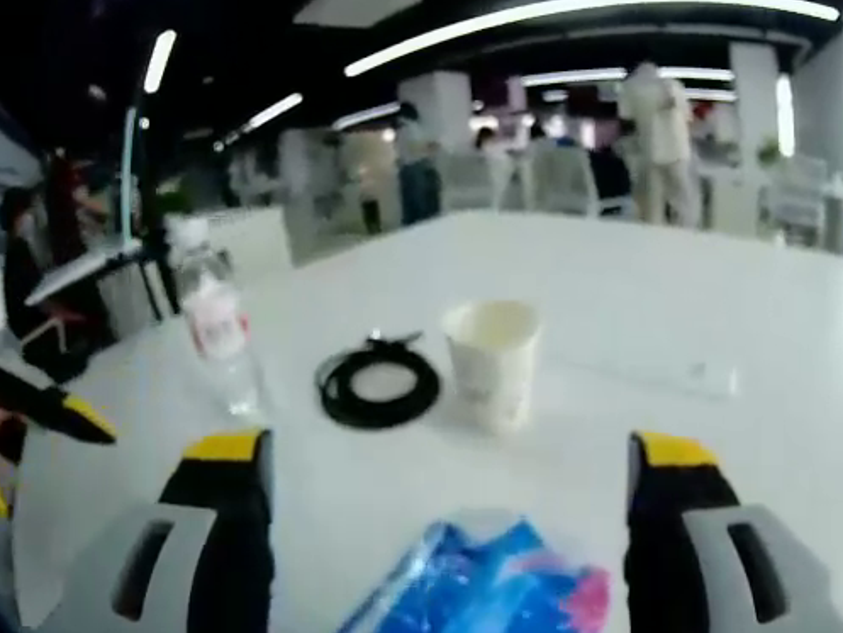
Which half of a non-mirrored copy of this photo contains the bottle located at (214, 314), left or right?
=> left
Someone named the side of the bottle located at (214, 314) that the paper cup is on and got it wrong. Which side did they name, right or left?
=> left
In a depth map where nearer surfaces are rendered brighter, which of the bottle located at (214, 314) or the thin white strip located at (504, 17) would appear darker?
=> the thin white strip
First claim: the paper cup is nearer the camera than the thin white strip. Second claim: the thin white strip is nearer the camera than the paper cup. Which is true, the second claim or the first claim?
=> the first claim
